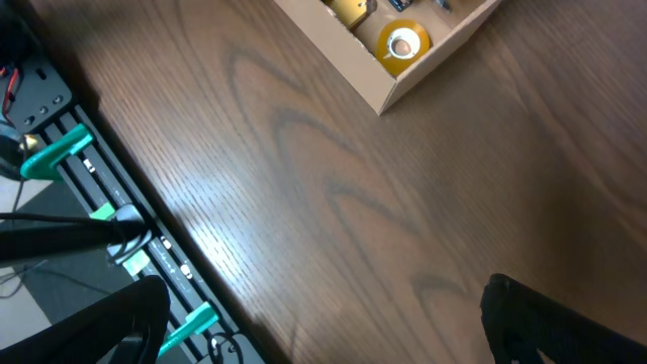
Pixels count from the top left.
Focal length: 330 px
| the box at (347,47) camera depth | 0.294 m. |
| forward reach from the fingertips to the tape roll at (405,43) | 0.316 m. |
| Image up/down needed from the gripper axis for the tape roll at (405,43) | Up. |
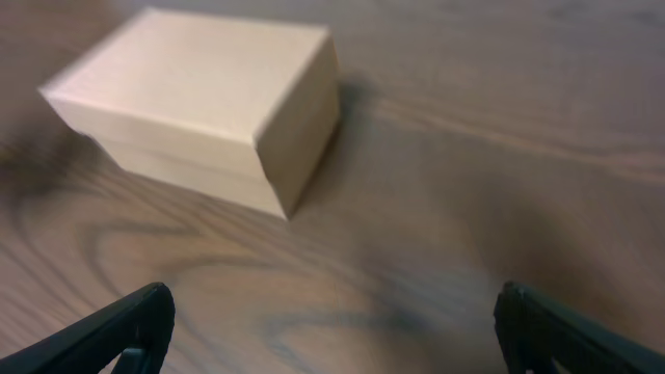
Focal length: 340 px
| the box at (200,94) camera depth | 0.239 m. |
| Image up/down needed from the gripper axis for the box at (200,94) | Up. |
